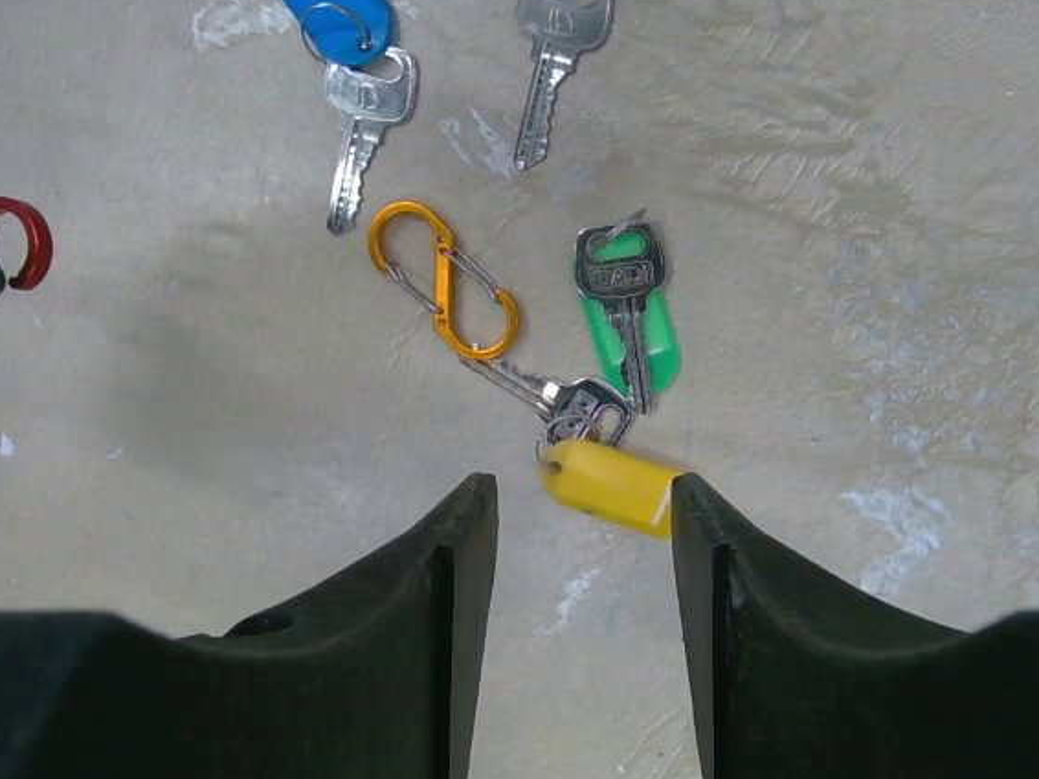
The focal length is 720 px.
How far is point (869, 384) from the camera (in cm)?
20.2
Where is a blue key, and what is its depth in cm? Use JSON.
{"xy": [338, 2], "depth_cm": 18.9}
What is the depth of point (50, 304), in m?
0.22
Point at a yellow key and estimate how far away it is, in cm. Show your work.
Pixel: (599, 480)
Edges: (598, 517), (620, 451)
Apparent span = sqrt((620 - 598)^2 + (517 - 451)^2) = 70 px
Actual span ≈ 2.1 cm
Depth = focal length * actual span / apparent span = 720 * 2.1 / 70 = 21.6 cm
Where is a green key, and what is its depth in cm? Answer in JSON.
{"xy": [663, 355], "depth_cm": 20.4}
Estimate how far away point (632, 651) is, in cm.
22.6
